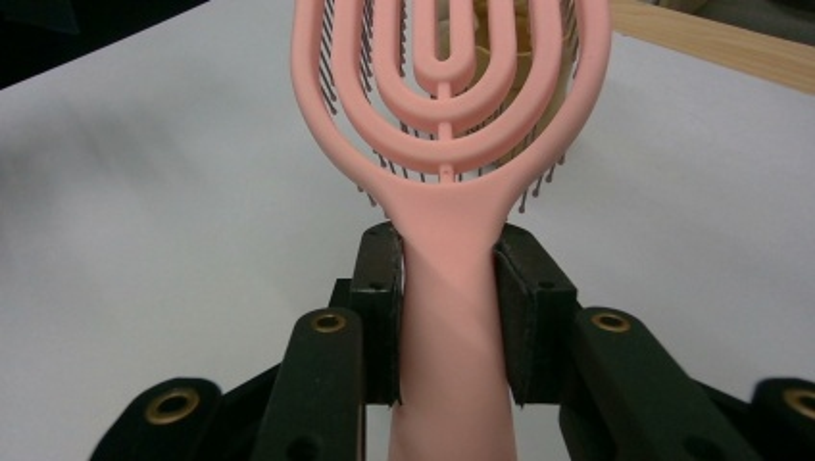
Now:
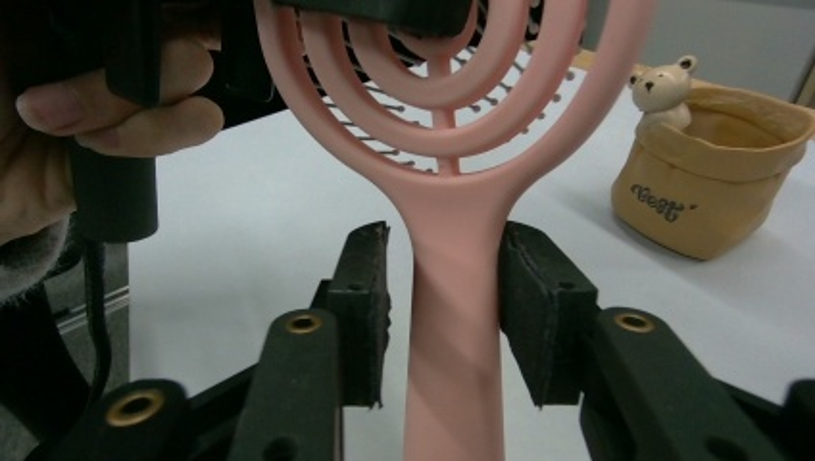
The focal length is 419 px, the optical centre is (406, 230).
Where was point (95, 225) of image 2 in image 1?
out of view
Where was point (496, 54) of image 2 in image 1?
moved
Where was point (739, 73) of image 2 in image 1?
out of view
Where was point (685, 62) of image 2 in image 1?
out of view
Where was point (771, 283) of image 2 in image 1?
[563, 180]
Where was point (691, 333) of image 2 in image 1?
hidden
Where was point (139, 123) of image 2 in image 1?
out of view
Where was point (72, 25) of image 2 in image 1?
out of view
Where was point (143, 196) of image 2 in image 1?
out of view
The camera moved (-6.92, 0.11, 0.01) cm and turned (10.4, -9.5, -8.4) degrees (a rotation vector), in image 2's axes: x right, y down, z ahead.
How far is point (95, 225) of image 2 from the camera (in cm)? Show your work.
Same point in image 1: out of view, so can't triangulate
Depth by eye: about 14.8 cm
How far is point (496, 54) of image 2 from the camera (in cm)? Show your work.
Same point in image 1: it moved, so can't triangulate
Depth by eye: about 7.6 cm
